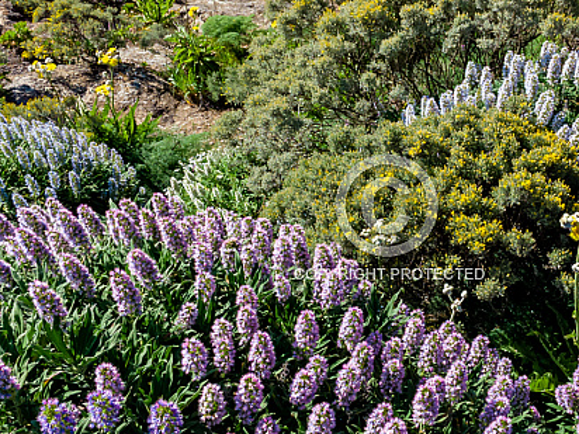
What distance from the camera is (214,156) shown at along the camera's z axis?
21.3 ft

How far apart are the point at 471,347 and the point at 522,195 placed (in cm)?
150

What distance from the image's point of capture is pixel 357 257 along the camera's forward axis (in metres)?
4.39

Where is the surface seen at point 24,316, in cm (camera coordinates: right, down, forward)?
(-140, 54, 356)

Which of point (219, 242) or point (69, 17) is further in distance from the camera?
point (69, 17)

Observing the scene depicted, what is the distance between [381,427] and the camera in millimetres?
2927

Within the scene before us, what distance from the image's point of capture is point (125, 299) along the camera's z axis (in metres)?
3.33

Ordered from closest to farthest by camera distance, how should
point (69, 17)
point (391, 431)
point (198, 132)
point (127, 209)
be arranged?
point (391, 431) < point (127, 209) < point (198, 132) < point (69, 17)

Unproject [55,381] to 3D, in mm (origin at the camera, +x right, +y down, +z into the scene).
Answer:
(-1183, 859, 3379)

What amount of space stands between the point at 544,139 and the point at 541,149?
13 centimetres

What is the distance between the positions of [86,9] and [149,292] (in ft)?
21.5

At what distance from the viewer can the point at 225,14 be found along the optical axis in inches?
386

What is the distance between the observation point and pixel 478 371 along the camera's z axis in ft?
11.3

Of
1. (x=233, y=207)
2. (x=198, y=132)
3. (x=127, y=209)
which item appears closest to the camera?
(x=127, y=209)

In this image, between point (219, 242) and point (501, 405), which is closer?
point (501, 405)

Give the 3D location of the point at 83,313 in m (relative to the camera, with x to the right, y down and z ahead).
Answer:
(-1.06, 0.52, 3.44)

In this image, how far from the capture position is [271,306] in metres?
3.68

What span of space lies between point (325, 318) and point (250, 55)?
508 centimetres

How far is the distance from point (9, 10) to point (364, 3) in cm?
687

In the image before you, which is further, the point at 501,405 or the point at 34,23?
the point at 34,23

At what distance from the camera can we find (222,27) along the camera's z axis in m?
8.79

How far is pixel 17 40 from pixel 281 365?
790cm

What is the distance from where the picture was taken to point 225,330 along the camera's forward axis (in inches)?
121
